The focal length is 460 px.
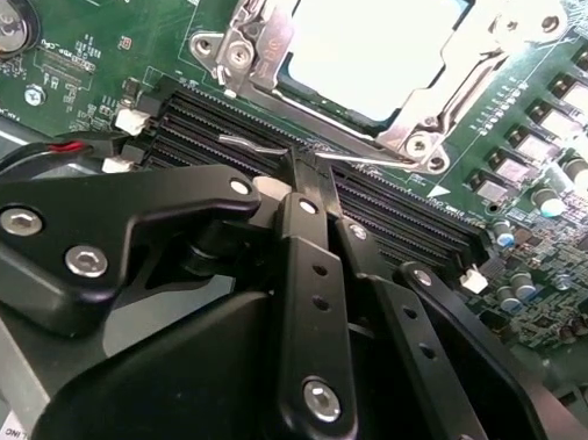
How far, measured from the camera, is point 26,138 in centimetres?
17.4

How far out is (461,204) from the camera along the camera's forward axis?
0.186 m

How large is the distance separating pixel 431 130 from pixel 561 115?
4.1 centimetres

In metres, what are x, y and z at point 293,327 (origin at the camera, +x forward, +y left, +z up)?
(0.075, 0.000, -0.018)

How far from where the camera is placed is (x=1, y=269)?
0.213 ft

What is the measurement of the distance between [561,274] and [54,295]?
0.669 feet

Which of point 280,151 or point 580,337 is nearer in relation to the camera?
point 280,151

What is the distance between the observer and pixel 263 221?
4.52 inches

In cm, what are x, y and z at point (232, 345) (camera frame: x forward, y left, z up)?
(7.5, 1.0, -2.1)

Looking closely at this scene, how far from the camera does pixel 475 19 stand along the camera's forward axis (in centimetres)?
13.8

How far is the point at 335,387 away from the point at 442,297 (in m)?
0.058

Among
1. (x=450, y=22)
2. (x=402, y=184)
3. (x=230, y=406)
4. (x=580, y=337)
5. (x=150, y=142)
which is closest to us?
(x=230, y=406)

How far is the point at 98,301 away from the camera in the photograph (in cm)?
6.7

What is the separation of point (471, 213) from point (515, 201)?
16mm

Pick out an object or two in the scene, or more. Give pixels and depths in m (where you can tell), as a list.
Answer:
- coin battery [2,16]: 0.144 m
- cpu cover [482,16]: 0.138 m
- thin wire locking lever [246,144]

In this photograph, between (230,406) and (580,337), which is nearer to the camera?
(230,406)

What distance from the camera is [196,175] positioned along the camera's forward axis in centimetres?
10.9

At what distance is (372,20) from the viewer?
0.139m
